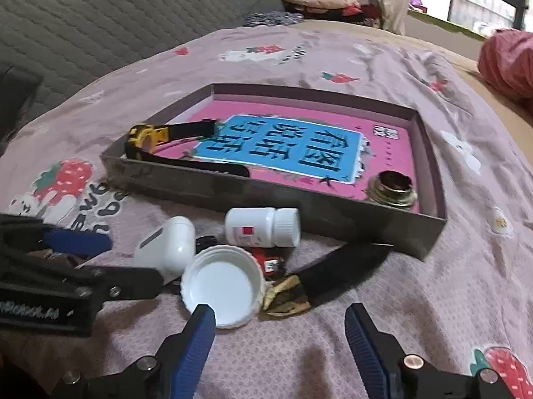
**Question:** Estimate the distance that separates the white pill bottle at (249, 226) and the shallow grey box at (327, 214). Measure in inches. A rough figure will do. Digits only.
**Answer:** 2

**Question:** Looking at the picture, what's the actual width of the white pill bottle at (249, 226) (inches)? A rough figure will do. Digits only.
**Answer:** 1

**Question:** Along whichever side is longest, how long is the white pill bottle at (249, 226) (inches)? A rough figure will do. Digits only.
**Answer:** 2

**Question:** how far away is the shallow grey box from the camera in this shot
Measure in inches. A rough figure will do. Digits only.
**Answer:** 7

